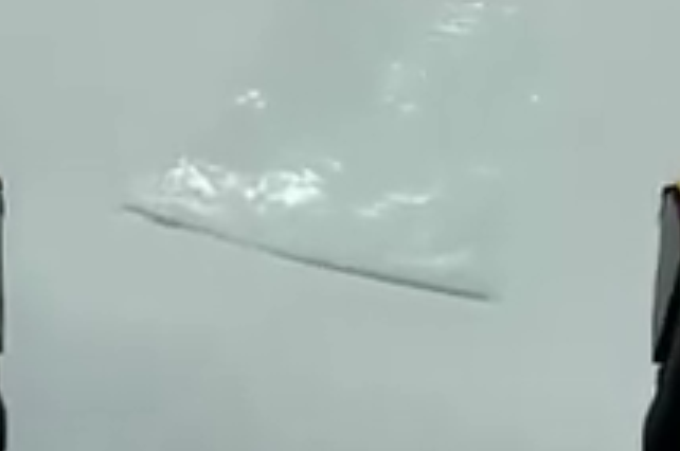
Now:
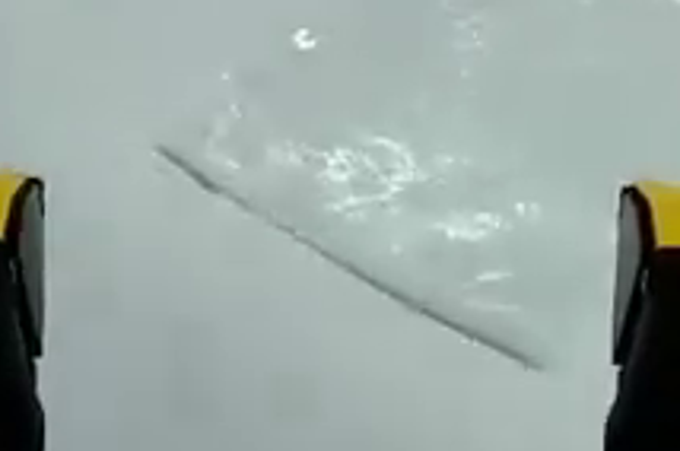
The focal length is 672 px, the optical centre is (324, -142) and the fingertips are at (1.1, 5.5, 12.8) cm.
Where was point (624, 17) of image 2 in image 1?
[520, 15]
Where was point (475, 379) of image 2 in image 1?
[435, 327]
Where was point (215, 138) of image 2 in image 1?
[173, 188]
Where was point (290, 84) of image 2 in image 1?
[229, 132]
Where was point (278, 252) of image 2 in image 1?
[241, 264]
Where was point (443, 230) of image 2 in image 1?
[387, 210]
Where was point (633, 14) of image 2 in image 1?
[528, 10]
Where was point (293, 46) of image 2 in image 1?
[233, 106]
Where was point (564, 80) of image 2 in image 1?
[469, 75]
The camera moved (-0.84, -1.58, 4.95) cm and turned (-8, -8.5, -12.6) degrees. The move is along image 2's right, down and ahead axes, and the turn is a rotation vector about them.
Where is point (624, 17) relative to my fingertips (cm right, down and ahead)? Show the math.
In image 1: (520, 15)
Lens distortion: too large to triangulate
Estimated depth ≈ 29.0 cm
Right of the camera ≈ 14.2 cm
Down from the camera ≈ 7.5 cm
From the fingertips = (right, down, depth) - fingertips = (14.2, 7.5, 29.0) - (1.1, 5.5, 12.8) = (13.1, 2.0, 16.2) cm
Between the fingers? no
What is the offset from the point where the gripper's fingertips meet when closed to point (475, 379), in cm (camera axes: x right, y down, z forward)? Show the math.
In image 1: (435, 327)
Lens distortion: too large to triangulate
Estimated depth ≈ 15.2 cm
Right of the camera ≈ 4.5 cm
Down from the camera ≈ 15.5 cm
From the fingertips = (right, down, depth) - fingertips = (4.5, 15.5, 15.2) - (1.1, 5.5, 12.8) = (3.4, 10.0, 2.4) cm
Between the fingers? no
